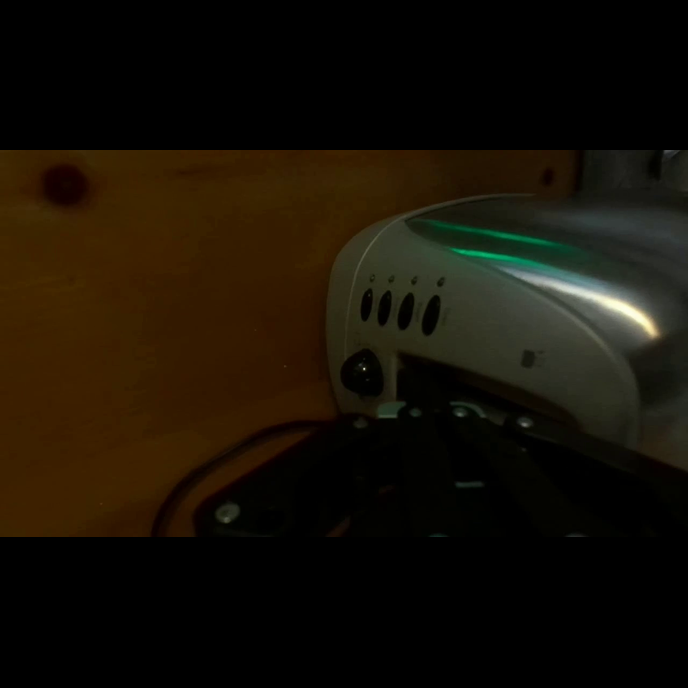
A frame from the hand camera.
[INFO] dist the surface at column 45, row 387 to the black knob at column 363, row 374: 158 millimetres
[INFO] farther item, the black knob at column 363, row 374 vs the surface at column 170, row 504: the surface at column 170, row 504
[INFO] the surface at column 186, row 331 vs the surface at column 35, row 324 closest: the surface at column 35, row 324
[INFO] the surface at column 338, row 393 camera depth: 259 millimetres
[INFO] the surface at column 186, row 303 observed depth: 220 millimetres
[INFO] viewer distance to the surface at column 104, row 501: 222 millimetres
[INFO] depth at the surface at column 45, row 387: 196 millimetres
